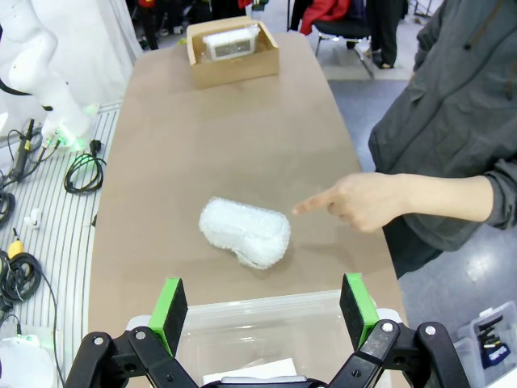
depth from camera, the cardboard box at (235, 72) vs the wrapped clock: farther
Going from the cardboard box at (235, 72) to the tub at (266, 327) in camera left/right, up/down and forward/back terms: 3 inches right, 22 inches down and 11 inches back.
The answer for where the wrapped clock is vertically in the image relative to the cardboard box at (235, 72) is down.
